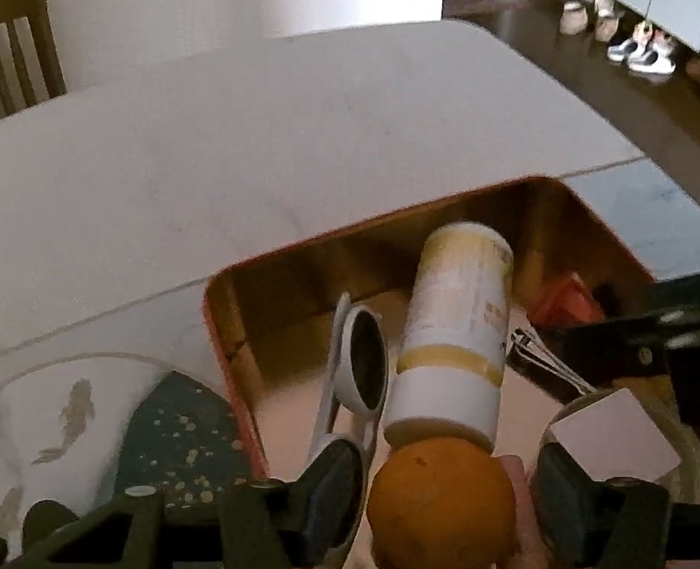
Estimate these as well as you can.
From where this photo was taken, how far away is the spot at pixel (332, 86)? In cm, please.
About 45.4 cm
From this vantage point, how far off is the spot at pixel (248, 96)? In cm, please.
About 45.1 cm
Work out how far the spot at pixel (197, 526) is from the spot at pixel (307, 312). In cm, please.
About 19.2 cm
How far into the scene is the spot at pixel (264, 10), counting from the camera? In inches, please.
About 43.7 in
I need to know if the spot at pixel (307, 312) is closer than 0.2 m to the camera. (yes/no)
No
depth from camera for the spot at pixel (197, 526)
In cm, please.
About 9.3 cm
